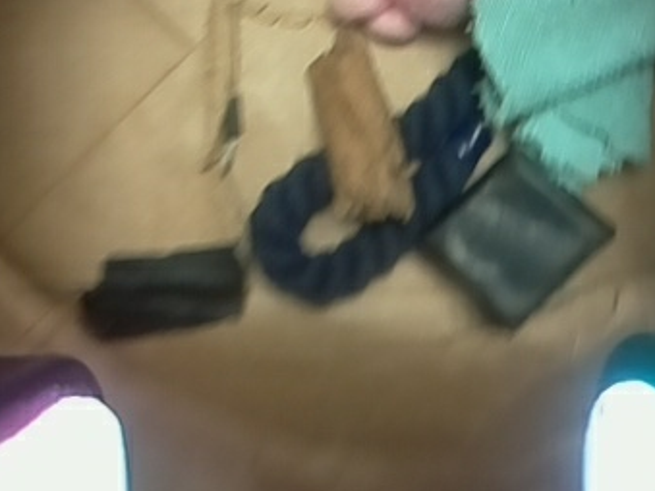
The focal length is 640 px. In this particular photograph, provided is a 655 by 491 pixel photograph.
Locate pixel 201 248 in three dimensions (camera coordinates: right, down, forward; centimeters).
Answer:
(-4.1, 0.1, 20.8)

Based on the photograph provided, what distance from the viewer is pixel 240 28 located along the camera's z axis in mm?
204

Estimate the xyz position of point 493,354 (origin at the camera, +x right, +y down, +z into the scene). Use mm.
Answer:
(53, 35, 206)

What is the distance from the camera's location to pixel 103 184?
207 mm

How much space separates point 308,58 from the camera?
0.675ft

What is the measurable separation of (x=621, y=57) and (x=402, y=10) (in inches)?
2.64

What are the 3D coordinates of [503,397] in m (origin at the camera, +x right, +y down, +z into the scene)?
(0.054, 0.046, 0.198)

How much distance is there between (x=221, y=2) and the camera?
0.665ft

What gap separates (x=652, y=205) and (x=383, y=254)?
0.090 m

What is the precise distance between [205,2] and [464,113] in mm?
92

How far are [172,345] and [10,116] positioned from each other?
0.091m

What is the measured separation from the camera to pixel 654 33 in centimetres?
18.1

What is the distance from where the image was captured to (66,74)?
20.3cm

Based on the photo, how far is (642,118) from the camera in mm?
193

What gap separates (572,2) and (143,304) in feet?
0.522

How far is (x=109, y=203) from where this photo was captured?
0.681ft

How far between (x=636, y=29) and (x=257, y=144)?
122mm

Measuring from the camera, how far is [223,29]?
20.4 cm
